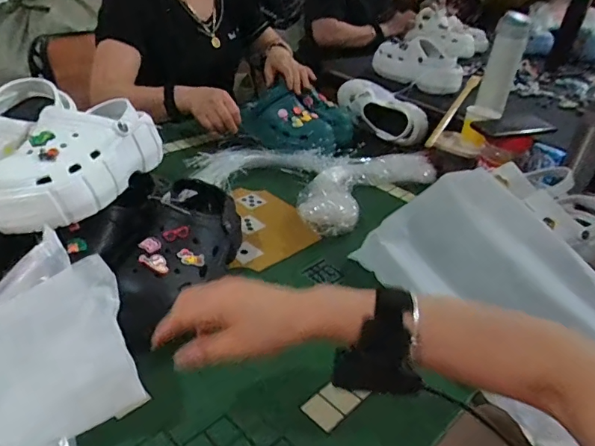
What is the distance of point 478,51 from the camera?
187.5 cm

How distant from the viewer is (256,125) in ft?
3.610

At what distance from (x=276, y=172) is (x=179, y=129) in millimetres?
240

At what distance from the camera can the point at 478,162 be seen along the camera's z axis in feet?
3.618

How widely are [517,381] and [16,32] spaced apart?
2.481 m

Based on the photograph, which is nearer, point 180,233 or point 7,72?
point 180,233

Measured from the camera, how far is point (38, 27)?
2070 mm

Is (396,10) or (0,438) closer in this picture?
(0,438)

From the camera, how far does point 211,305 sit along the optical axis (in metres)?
0.376

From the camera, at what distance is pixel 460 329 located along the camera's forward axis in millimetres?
352

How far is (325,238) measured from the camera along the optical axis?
83.9 centimetres

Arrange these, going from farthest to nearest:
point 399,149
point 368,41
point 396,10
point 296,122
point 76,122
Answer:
point 396,10 > point 368,41 > point 399,149 > point 296,122 > point 76,122

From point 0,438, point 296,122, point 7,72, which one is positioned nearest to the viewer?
point 0,438

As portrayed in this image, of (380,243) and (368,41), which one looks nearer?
(380,243)

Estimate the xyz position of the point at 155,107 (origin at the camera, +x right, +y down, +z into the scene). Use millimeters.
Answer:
(-314, -255, 1016)

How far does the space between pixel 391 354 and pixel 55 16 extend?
7.491ft

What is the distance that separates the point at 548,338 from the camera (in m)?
0.334

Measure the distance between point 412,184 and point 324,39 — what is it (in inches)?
34.35

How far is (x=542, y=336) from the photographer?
33.3 centimetres

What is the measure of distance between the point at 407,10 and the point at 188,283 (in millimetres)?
1679

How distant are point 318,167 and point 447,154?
1.192 ft

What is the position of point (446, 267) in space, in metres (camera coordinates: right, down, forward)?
(0.241, 0.071, 0.753)

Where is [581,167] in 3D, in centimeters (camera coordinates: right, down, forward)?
(69.6, -13.6, 114.3)
